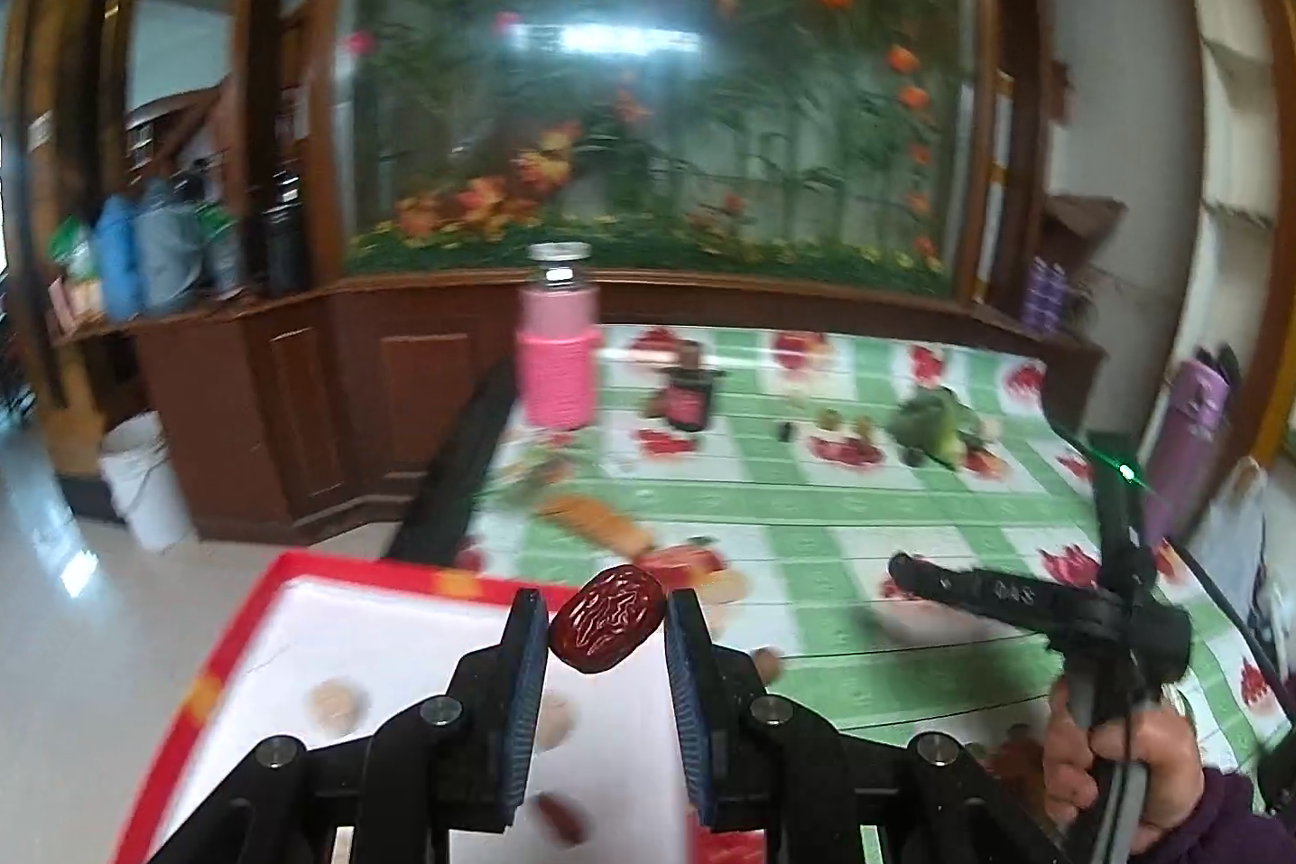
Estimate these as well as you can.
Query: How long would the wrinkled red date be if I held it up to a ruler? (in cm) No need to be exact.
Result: 3cm
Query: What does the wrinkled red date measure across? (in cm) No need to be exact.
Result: 2cm
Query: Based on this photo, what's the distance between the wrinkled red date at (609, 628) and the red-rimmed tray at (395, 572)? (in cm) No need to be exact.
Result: 26cm
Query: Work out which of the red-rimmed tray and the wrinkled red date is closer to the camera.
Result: the wrinkled red date
